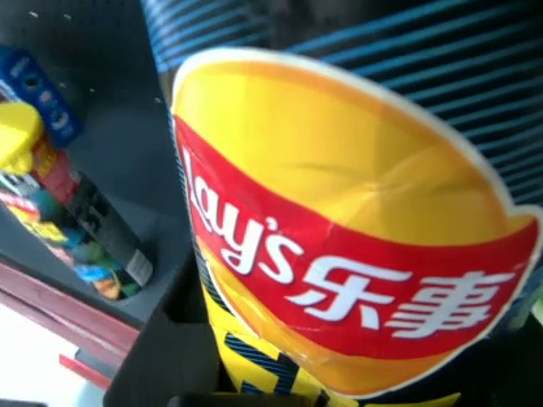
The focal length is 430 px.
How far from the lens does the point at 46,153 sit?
321 mm

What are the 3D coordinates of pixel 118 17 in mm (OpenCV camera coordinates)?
(-197, -240, 565)

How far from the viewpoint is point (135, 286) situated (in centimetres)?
44.2

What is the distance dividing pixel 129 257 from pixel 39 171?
13.2cm

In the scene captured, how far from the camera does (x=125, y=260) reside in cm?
41.6

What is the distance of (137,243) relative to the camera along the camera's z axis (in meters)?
0.439

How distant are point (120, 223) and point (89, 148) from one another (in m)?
0.306

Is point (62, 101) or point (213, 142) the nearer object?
point (213, 142)

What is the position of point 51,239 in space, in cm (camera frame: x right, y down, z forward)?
(-17.7, 2.9, 35.6)

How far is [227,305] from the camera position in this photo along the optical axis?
7.0cm

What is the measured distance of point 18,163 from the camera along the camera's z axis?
0.990 ft

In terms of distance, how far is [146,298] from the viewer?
1.485 ft

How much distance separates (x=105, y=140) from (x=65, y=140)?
5.9cm

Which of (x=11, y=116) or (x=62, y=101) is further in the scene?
(x=62, y=101)

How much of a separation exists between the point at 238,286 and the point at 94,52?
0.678 m

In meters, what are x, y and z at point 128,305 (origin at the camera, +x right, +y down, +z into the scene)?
(-0.147, 0.107, 0.453)

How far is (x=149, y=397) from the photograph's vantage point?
74mm

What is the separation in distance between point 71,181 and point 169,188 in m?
0.211

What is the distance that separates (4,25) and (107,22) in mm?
245

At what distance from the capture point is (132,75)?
645 millimetres

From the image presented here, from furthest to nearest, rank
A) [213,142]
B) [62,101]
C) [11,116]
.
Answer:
[62,101] > [11,116] > [213,142]

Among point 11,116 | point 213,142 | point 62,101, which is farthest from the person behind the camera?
point 62,101
